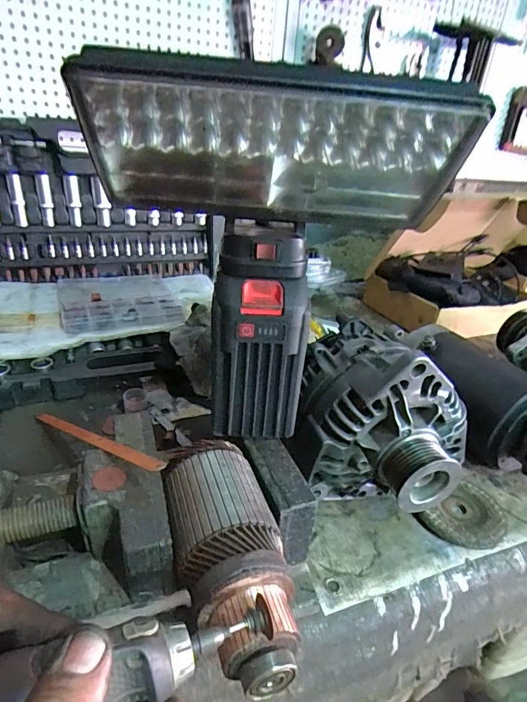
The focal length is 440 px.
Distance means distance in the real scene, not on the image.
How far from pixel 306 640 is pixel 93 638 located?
21.9 cm

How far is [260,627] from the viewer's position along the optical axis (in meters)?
0.233

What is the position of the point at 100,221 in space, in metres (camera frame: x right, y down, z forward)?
(-0.281, -0.224, 0.757)

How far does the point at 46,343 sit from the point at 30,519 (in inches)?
11.80

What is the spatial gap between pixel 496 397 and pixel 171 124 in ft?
1.565

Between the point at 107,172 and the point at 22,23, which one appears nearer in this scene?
the point at 107,172

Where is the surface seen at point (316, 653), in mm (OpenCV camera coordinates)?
(42, 239, 347)

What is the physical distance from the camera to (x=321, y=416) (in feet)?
1.366

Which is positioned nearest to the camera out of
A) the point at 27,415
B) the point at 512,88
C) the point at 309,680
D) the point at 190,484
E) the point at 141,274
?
the point at 190,484

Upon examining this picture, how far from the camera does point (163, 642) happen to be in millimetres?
207

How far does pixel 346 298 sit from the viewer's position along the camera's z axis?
1.004 metres

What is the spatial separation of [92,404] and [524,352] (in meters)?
0.595

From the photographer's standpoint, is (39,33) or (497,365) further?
(39,33)

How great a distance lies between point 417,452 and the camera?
1.269ft

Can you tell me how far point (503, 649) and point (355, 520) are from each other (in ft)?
1.953

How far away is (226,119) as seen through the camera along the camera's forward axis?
0.244 meters

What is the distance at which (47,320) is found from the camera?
633mm

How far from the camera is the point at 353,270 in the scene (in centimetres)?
117.5

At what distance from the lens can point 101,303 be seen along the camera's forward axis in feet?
2.163

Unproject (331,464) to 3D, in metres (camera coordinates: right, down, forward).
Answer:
(0.064, 0.107, 0.410)

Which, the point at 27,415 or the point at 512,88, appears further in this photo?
the point at 512,88

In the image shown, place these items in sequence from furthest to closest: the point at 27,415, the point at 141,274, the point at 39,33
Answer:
the point at 141,274 > the point at 39,33 > the point at 27,415

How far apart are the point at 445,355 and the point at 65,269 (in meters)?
0.626
